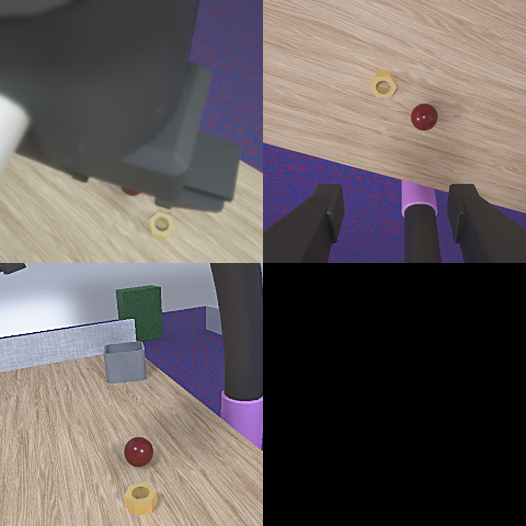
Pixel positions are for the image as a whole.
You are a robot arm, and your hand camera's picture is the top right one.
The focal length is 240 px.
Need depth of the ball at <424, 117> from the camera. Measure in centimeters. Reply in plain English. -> Seen from the camera, the ball at <424, 117> lies at a depth of 39.7 centimetres.
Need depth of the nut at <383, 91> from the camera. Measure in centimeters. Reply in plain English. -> Seen from the camera, the nut at <383, 91> lies at a depth of 40.7 centimetres.
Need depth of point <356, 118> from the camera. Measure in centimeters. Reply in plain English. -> Seen from the camera, point <356, 118> lies at a depth of 45.6 centimetres.
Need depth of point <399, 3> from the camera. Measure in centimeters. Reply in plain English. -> Seen from the camera, point <399, 3> lies at a depth of 33.3 centimetres.
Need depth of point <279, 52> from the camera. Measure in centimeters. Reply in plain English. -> Seen from the camera, point <279, 52> lies at a depth of 38.2 centimetres.
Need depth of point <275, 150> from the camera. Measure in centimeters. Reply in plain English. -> Seen from the camera, point <275, 150> lies at a depth of 139.8 centimetres.
